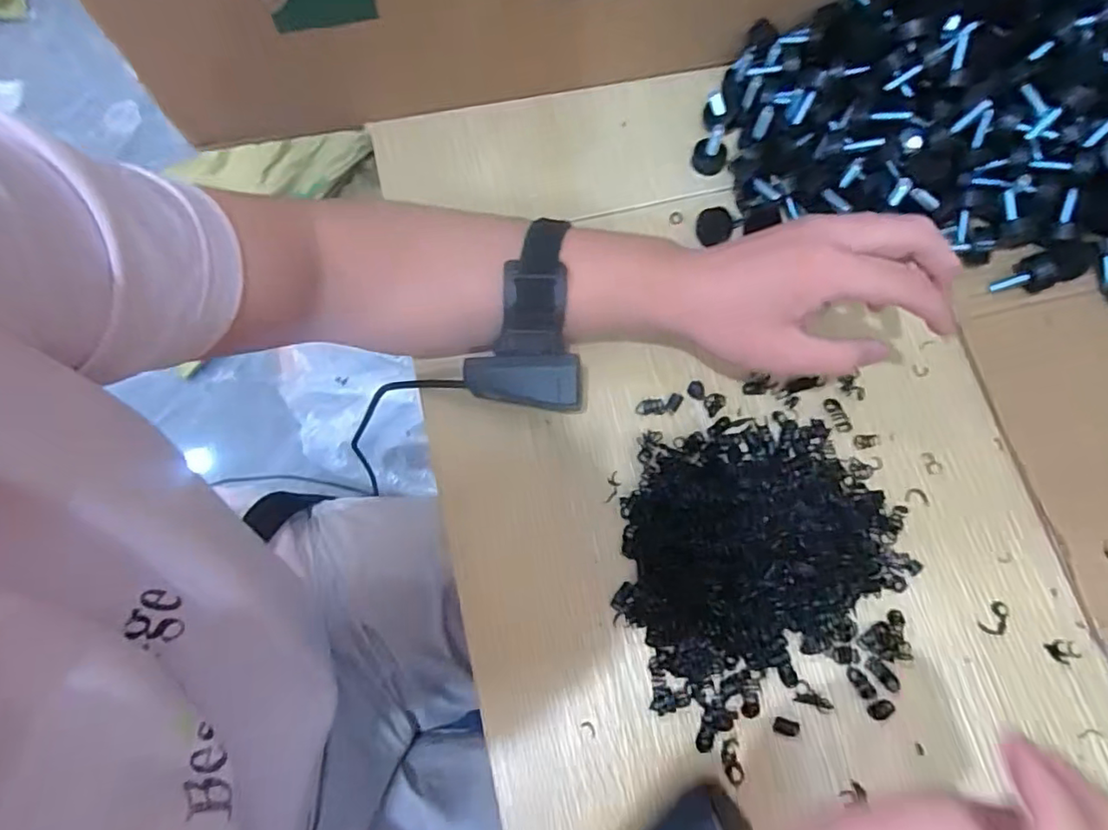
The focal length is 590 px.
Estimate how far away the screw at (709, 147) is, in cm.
41.1
